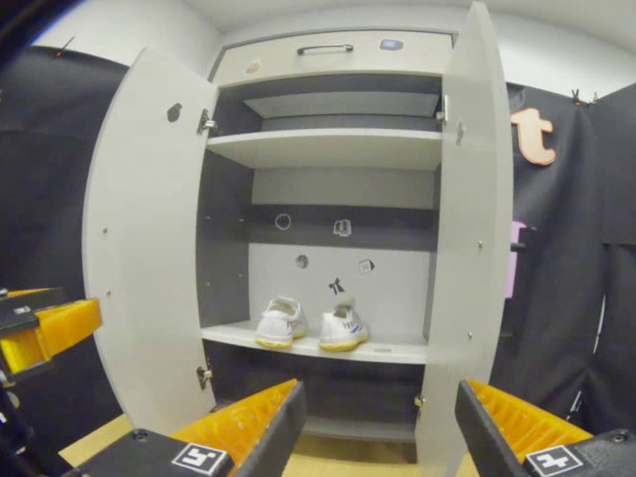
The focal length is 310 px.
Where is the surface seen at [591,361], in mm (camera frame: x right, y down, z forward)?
(1016, 512, 672)

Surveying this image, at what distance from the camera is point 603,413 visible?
0.504 meters

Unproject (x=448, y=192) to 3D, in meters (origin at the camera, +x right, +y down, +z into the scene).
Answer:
(0.191, -0.083, 0.412)

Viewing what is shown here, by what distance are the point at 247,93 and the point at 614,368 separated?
4.914ft

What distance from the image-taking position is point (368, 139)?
0.537 m

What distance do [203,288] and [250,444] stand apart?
0.568 m

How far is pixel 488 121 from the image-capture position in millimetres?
228

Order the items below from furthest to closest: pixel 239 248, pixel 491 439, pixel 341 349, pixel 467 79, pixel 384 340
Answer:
pixel 239 248 → pixel 384 340 → pixel 341 349 → pixel 467 79 → pixel 491 439

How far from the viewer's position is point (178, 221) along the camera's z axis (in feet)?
1.716

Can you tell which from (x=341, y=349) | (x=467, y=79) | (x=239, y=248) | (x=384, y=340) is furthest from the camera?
(x=239, y=248)

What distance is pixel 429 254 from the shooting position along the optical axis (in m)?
0.715

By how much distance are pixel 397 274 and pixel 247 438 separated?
0.686 meters

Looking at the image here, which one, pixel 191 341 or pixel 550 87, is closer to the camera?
pixel 191 341

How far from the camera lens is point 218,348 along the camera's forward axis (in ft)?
2.050

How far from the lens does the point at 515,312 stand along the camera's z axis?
0.819 m

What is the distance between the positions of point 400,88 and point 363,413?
32.63 inches

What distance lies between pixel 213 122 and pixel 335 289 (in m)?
0.555

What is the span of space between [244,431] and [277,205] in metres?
0.752

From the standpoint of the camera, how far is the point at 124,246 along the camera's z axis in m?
0.388

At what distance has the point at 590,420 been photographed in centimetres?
55.5

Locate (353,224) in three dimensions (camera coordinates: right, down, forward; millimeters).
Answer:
(89, -43, 765)

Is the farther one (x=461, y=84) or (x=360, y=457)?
(x=360, y=457)

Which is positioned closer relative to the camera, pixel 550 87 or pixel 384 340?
pixel 384 340
